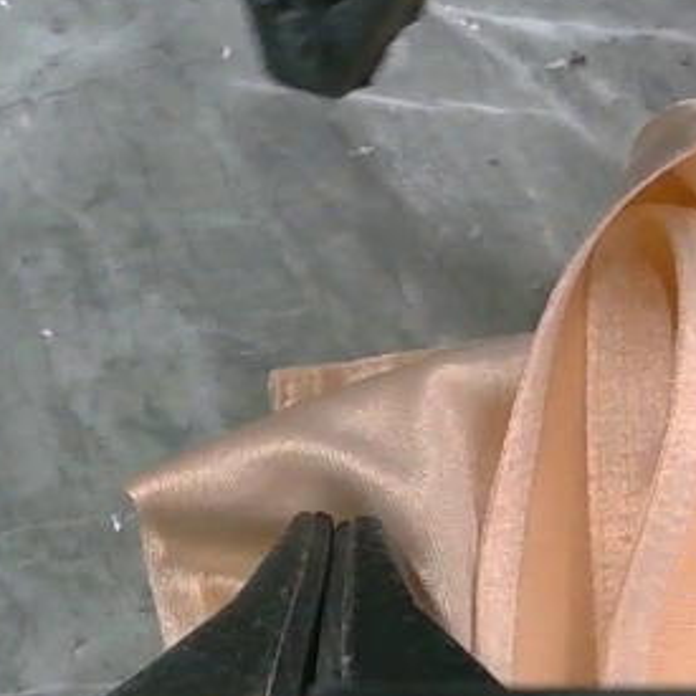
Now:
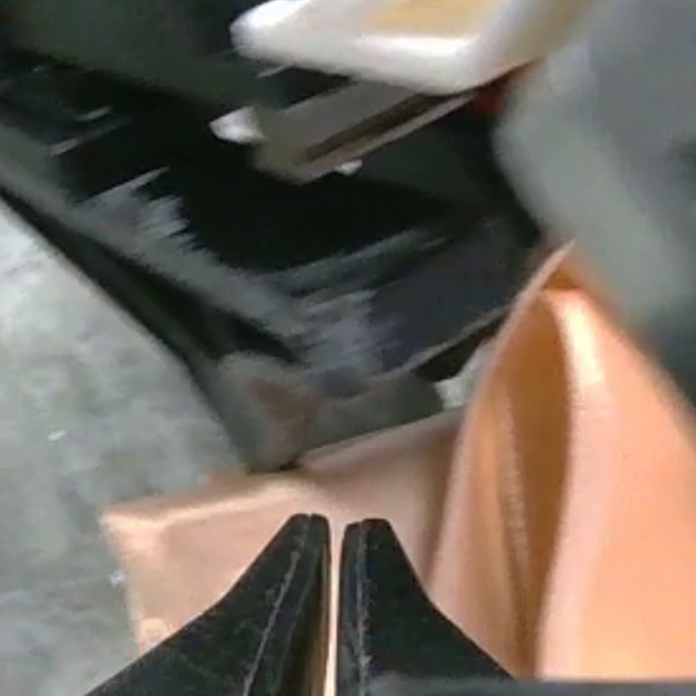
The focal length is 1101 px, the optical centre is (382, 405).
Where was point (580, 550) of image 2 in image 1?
[687, 550]
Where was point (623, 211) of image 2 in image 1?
moved
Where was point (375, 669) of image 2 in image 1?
on the gripper
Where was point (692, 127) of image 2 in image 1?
moved
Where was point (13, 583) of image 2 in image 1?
out of view
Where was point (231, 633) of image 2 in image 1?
on the gripper
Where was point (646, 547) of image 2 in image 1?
out of view
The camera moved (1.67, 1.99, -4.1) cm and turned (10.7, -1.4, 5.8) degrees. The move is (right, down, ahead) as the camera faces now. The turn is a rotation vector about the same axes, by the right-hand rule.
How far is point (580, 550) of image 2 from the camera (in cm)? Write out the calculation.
In image 1: (687, 550)
Lens distortion: small
Without the rotation = (687, 550) rotated by (-10.7, 1.4, -5.8) degrees = (754, 733)
Shift in y = 733 − 550 = 183 px
Pixels from centre = 733 − 405 = 328 px
Depth = (focal length × move down − pixels from centre × move ahead) ÷ shift = (1101 × 1.99 − 328 × (-4.1)) ÷ 183 = (2190.99 − (-1344.8)) ÷ 183 = 3535.79 ÷ 183 = 19.3 cm
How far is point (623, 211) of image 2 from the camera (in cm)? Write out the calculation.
In image 1: it moved, so can't triangulate
Depth by eye ≈ 6.3 cm
